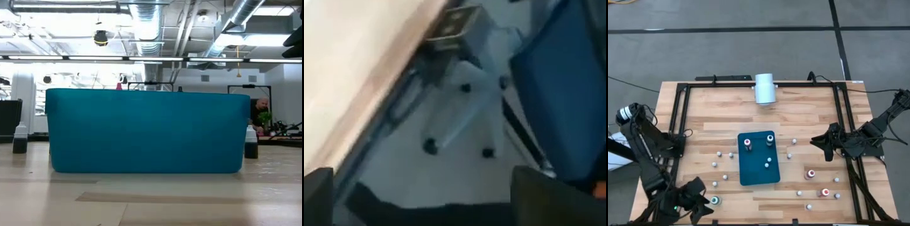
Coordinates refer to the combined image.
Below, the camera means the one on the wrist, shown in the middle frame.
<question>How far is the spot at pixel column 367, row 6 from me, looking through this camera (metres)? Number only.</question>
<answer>0.310</answer>
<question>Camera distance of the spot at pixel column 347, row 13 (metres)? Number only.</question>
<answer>0.294</answer>
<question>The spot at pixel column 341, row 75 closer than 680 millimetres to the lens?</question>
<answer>Yes</answer>
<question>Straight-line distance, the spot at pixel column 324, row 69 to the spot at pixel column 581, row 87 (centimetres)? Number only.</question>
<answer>121.2</answer>
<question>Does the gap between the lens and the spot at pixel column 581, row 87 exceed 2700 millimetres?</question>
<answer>No</answer>
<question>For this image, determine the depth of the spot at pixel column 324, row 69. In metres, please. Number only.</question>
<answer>0.277</answer>
